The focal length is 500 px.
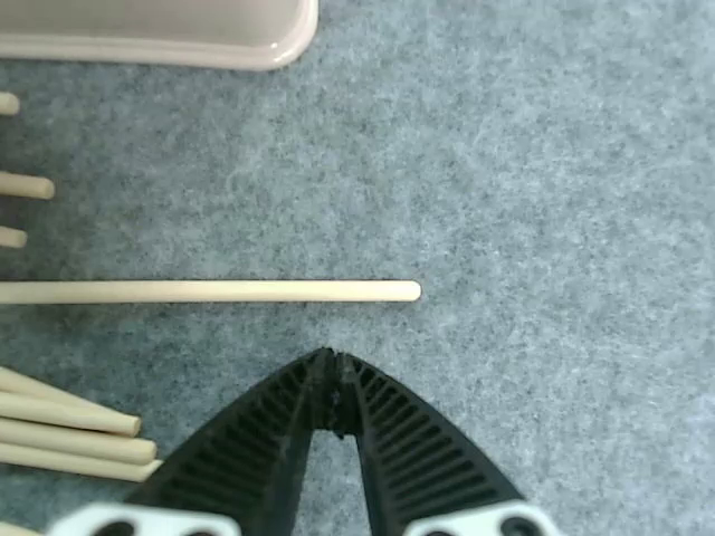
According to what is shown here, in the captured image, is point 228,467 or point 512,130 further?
point 512,130

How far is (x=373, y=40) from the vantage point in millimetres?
154

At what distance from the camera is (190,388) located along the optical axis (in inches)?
5.29

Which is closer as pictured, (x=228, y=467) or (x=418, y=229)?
(x=228, y=467)

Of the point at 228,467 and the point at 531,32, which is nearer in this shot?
the point at 228,467

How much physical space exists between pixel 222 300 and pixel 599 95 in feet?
0.420

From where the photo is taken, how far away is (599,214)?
0.150 m

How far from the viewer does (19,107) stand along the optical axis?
14.3 cm

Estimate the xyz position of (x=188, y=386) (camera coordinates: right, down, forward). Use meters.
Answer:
(-0.049, 0.031, 0.134)

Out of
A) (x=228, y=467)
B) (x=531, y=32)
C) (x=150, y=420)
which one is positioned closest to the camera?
(x=228, y=467)

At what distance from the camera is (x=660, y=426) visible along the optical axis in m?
0.141

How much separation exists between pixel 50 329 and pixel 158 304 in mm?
28

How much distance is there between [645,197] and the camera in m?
0.152

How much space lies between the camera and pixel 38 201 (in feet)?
0.458

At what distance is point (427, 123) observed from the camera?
150 mm

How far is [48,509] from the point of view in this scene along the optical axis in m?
0.127

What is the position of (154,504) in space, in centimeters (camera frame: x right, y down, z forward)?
(-3.1, 3.3, 7.2)

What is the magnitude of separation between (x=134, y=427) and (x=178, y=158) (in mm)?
74

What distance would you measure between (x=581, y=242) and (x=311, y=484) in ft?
0.334

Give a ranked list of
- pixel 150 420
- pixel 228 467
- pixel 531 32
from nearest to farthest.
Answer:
pixel 228 467 → pixel 150 420 → pixel 531 32

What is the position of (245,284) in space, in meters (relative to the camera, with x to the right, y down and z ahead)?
(-0.034, 0.004, 0.137)

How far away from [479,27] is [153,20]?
95mm

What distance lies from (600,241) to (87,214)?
14.6cm
